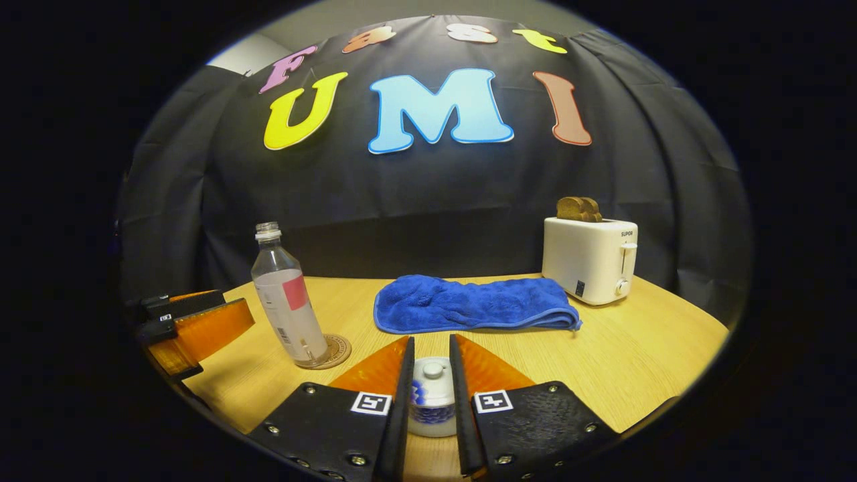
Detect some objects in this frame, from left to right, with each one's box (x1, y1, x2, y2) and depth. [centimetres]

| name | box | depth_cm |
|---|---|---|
| clear plastic bottle | [251, 222, 329, 367] | 17.5 |
| yellow letter U | [264, 72, 348, 150] | 48.4 |
| round woven coaster | [305, 334, 352, 370] | 23.8 |
| blue letter M | [368, 68, 514, 154] | 44.1 |
| blue towel | [374, 275, 582, 334] | 34.7 |
| white toaster | [542, 217, 638, 305] | 27.8 |

